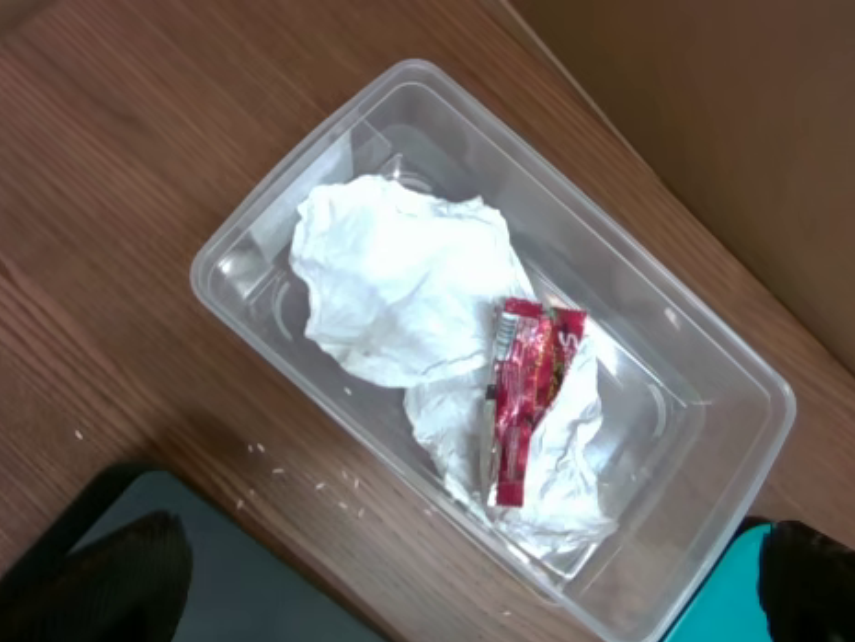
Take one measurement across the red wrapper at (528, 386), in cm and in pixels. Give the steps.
Actual size ≈ 13.2 cm
Edge pixels: (506, 504), (544, 307)
Apparent size = sqrt((544 - 506)^2 + (504 - 307)^2) = 201 px
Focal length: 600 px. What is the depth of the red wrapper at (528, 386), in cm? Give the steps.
Distance from the camera = focal length * actual size / apparent size = 600 * 13.2 / 201 = 39.4 cm
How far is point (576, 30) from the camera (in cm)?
45.3
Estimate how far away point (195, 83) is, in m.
0.418
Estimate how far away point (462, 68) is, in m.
0.467
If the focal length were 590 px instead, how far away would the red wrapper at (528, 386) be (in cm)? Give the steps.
Distance from the camera = focal length * actual size / apparent size = 590 * 13.2 / 201 = 38.7 cm
